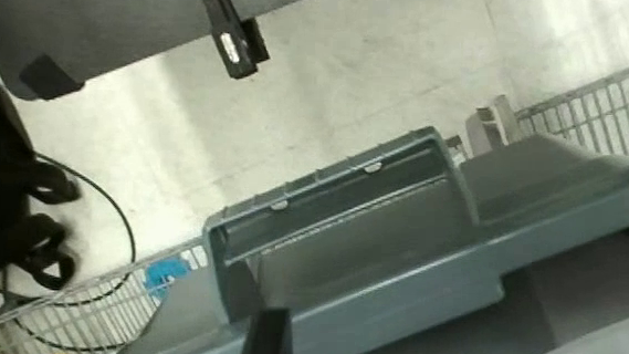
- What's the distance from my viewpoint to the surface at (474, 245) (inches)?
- The depth is 14.0in.
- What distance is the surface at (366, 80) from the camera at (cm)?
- Roughly 132.2cm.
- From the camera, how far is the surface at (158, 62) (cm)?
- The camera is 134.7cm from the surface at (158, 62).
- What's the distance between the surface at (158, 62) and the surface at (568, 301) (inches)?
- ~40.7in
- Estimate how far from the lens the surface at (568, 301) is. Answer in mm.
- Roughly 418mm from the viewpoint.
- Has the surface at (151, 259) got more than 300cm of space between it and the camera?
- Nope
